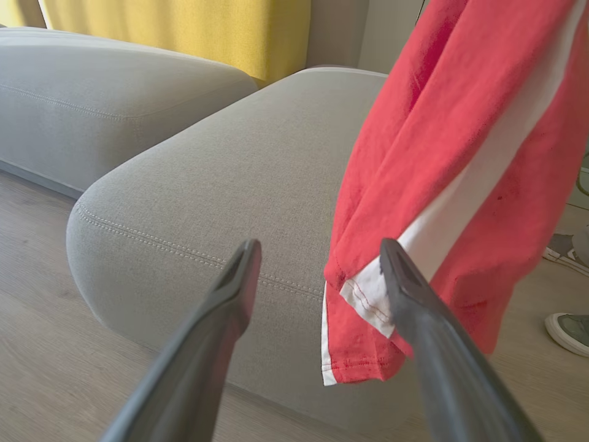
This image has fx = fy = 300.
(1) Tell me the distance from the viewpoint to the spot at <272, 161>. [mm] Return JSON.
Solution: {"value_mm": 476}
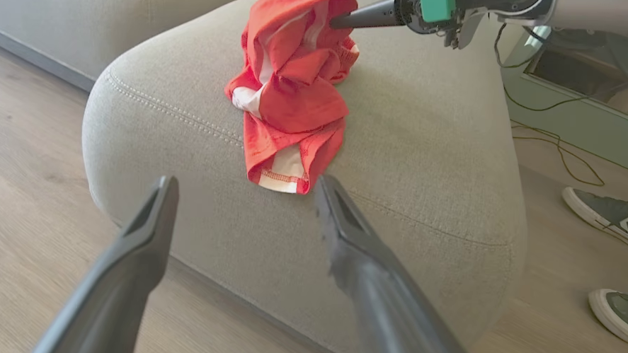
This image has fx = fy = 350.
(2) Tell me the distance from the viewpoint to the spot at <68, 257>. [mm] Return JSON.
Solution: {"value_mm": 521}
